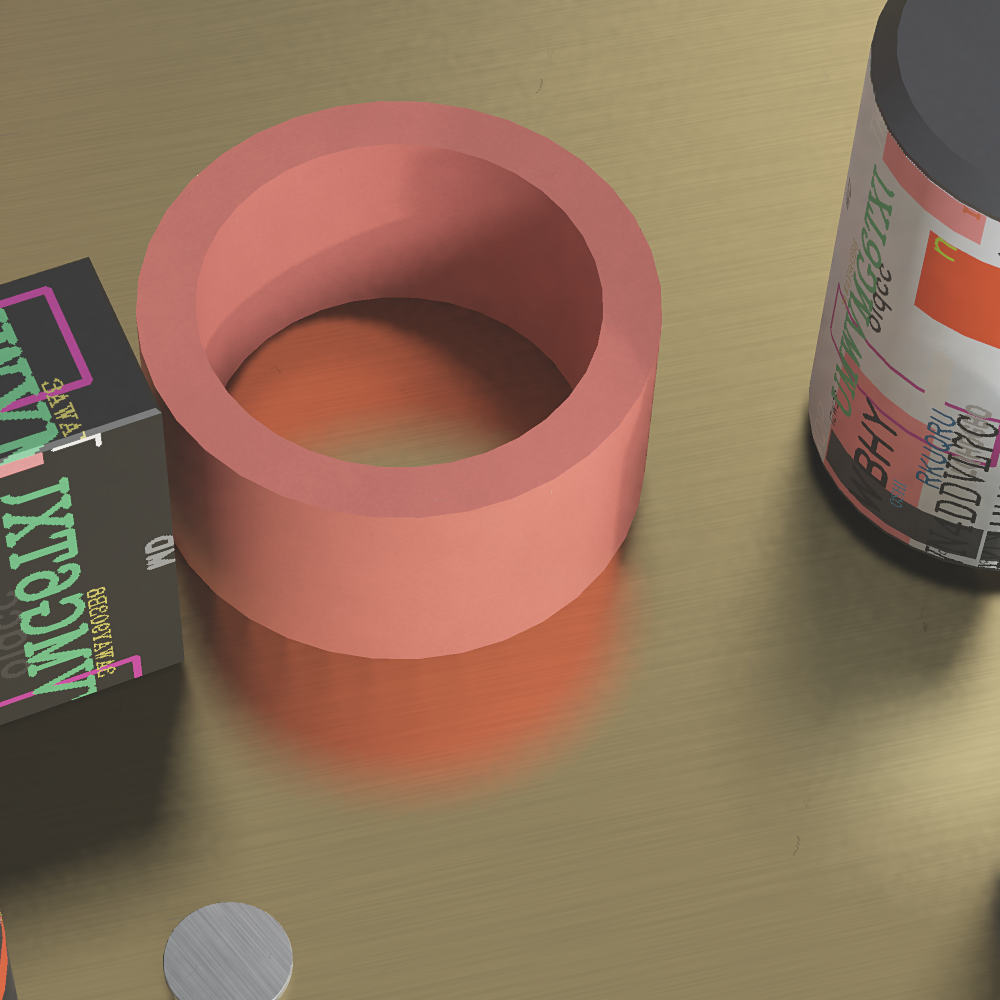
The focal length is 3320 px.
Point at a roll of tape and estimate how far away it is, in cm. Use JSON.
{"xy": [400, 237], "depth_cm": 66.3}
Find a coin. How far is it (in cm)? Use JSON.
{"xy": [228, 955], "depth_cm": 59.2}
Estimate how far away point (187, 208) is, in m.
0.629
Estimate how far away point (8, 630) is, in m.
0.594
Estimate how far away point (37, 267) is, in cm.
68.1
